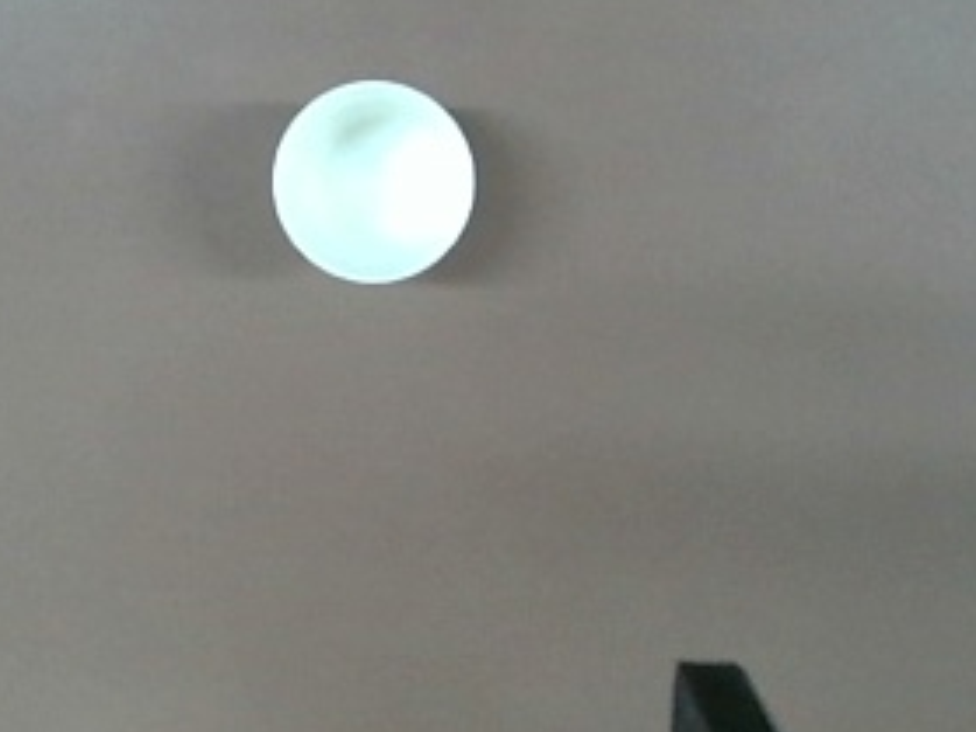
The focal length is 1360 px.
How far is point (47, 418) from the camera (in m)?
0.615
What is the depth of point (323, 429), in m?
0.613
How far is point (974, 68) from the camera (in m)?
0.593
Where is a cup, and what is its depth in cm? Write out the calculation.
Location: (369, 183)
Endpoints: (271, 183), (477, 183)
Size in pixels = 477 - 271 = 206 px
Real size ≈ 7.9 cm
Distance = focal length × real size / size in pixels = 1360 × 7.9 / 206 = 52.2 cm
